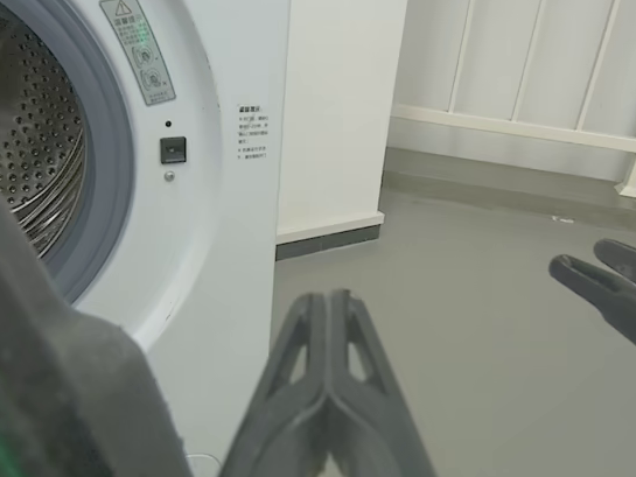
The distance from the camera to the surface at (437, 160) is 204.4cm.
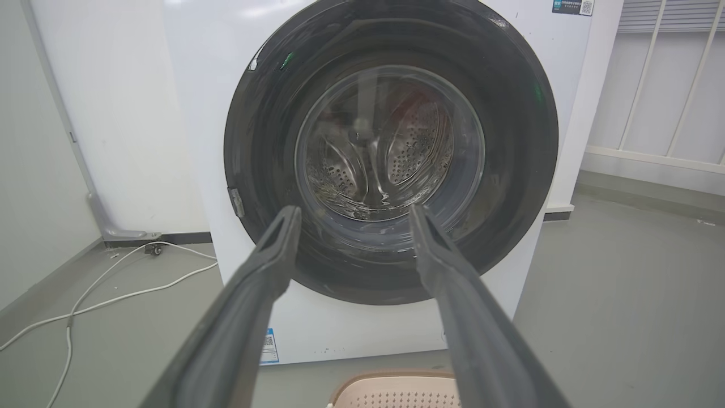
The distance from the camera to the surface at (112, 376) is 62.5cm.
